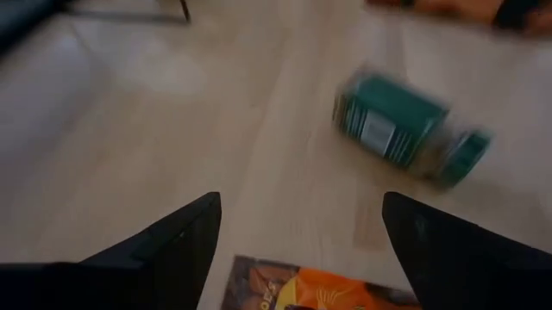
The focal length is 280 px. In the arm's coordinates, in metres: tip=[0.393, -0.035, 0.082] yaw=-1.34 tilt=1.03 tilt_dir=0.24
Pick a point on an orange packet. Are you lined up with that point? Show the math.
Orange packet: at (320, 288)
Where the gripper would land if lowered straight down: (296, 269)
Gap right in the image ≈ 0.013 m
Gap up in the image ≈ -0.011 m
Image right, in the arm's axes = (cos(yaw), sin(yaw)) = (cos(-1.34), sin(-1.34)) = (0.229, -0.973)
Image up, in the arm's axes = (-sin(yaw), cos(yaw)) = (0.973, 0.229)
Move = gap right · image right + gap up · image up = 0.013 · (0.229, -0.973) + (-0.011) · (0.973, 0.229) = (-0.008, -0.015) m
New position = tip + move = (0.393, -0.035) + (-0.008, -0.015) = (0.385, -0.050) m
Distance to move = √((-0.008)² + (-0.015)²) = 0.017 m
Lined up (within 0.02 m)? 0.017 < 0.02, so yes
